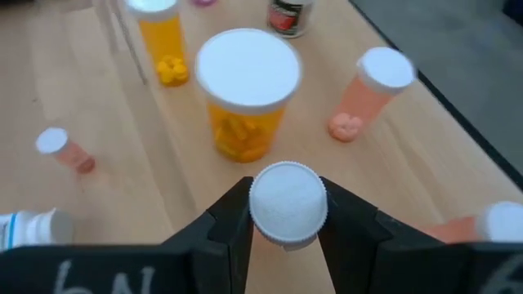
Moving the slimmer orange bottle at 161,41 over to the pink bottle at 371,91 requires a horizontal shift in the frame to the right.
Pushing the white-capped bottle at 286,203 to the slimmer orange bottle at 161,41 moves it, in depth from the camera, farther
Carrying the white-capped bottle at 286,203 to the pink bottle at 371,91 means a horizontal move to the right in the frame.
Carrying the slimmer orange bottle at 161,41 to the large orange bottle at 247,95 means a horizontal move to the right in the frame.
